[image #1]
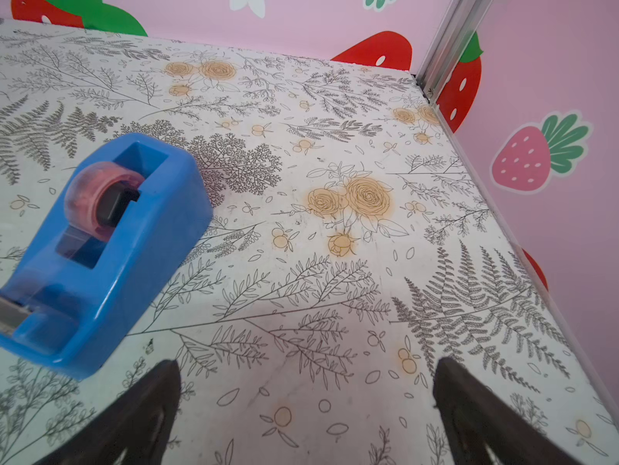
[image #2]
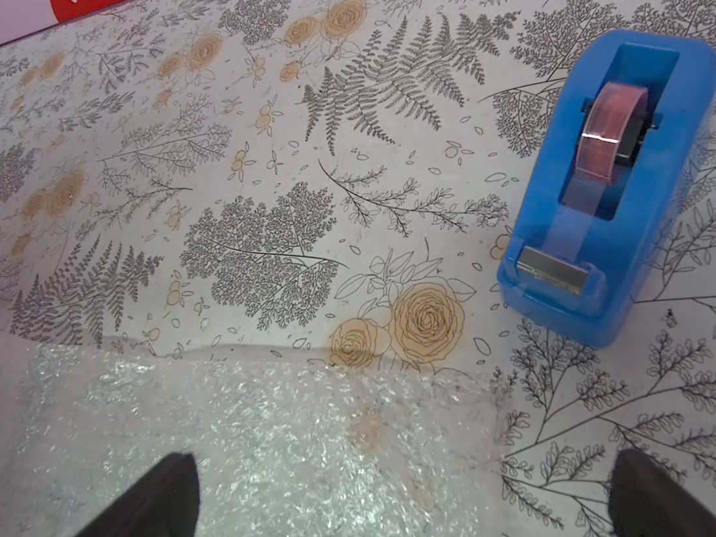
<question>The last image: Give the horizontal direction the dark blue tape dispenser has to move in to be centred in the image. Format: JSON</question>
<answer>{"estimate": "left"}</answer>
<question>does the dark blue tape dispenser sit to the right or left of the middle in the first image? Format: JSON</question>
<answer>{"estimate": "left"}</answer>
